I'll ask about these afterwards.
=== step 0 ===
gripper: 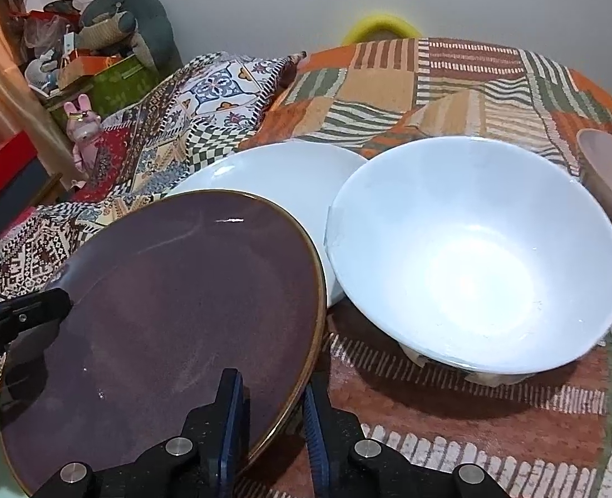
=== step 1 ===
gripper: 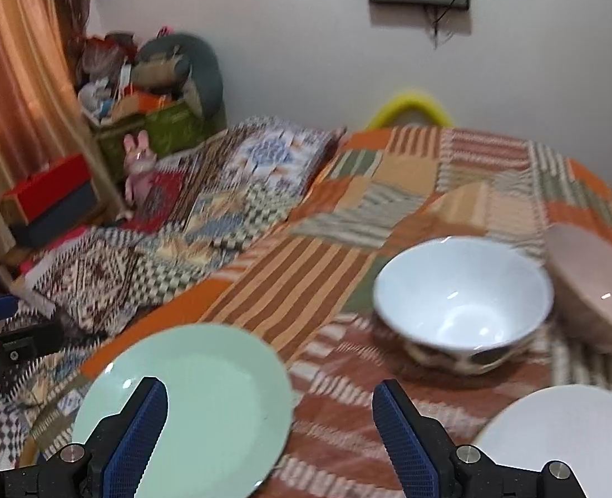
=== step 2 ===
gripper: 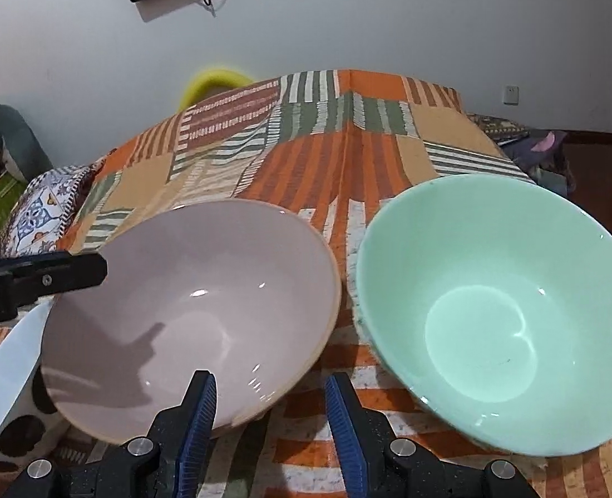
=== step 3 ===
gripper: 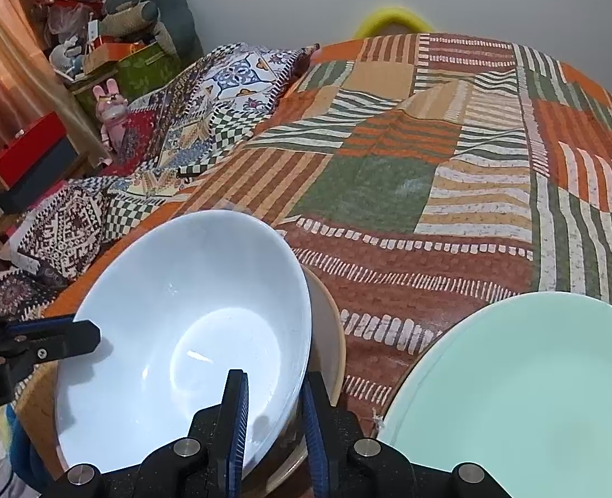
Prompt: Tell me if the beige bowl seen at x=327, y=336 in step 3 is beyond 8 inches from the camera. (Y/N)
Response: N

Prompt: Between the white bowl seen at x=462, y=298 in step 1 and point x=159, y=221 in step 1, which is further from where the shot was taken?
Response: Point x=159, y=221 in step 1

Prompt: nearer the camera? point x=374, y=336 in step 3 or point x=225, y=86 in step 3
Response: Point x=374, y=336 in step 3

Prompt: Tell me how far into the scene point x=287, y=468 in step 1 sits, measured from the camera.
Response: Roughly 7.2 inches

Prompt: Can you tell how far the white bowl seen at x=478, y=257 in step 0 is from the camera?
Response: Roughly 7.1 inches

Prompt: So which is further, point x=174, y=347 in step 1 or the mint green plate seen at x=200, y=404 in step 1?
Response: Point x=174, y=347 in step 1

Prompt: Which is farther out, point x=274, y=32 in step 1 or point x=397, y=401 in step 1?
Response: Point x=274, y=32 in step 1

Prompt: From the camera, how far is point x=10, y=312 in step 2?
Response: Roughly 3.7 inches

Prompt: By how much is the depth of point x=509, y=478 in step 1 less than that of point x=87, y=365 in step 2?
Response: 3.5 inches

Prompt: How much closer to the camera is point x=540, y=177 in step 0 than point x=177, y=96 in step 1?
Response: 51.7 inches

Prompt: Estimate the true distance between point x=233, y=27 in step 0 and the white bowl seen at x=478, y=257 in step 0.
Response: Roughly 58.4 inches

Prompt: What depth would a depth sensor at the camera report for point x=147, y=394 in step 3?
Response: Roughly 6.3 inches

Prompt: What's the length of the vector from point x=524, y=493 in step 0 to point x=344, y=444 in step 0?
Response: Roughly 3.4 inches

